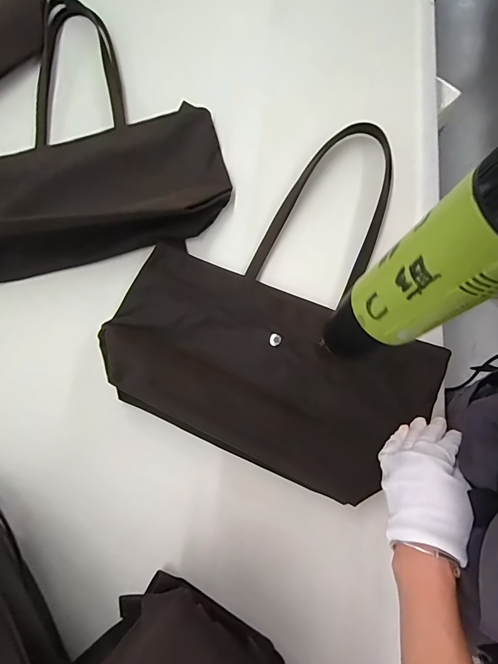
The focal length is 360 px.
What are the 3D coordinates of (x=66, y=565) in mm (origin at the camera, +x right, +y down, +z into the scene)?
(-204, 263, 400)

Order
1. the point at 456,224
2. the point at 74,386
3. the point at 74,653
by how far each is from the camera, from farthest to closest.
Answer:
1. the point at 74,386
2. the point at 74,653
3. the point at 456,224

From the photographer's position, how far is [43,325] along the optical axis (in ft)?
1.747

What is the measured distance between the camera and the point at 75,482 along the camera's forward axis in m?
0.453

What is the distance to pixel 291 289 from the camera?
1.933ft

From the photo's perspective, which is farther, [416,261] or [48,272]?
[48,272]

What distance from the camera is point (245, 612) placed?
0.388 m

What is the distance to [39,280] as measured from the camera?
0.541 m

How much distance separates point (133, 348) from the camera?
1.480 feet

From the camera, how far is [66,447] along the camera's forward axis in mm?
481

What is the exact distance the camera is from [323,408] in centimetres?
43.6

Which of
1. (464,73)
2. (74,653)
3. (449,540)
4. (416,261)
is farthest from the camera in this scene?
(464,73)

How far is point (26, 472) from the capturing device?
0.458m

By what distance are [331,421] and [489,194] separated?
0.301m

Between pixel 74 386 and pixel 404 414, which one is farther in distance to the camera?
pixel 74 386

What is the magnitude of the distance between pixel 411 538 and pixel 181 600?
200 millimetres

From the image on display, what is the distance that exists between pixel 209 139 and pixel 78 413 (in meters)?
0.441

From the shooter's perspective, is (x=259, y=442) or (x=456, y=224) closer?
(x=456, y=224)

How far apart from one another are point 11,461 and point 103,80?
583 millimetres

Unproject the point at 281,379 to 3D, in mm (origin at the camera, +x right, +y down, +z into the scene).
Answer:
(42, 62, 453)

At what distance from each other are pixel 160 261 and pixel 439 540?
44.9 centimetres

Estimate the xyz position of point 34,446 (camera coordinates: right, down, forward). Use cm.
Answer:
(-28.0, 15.1, 48.0)

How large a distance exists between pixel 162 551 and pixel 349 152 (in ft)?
1.998
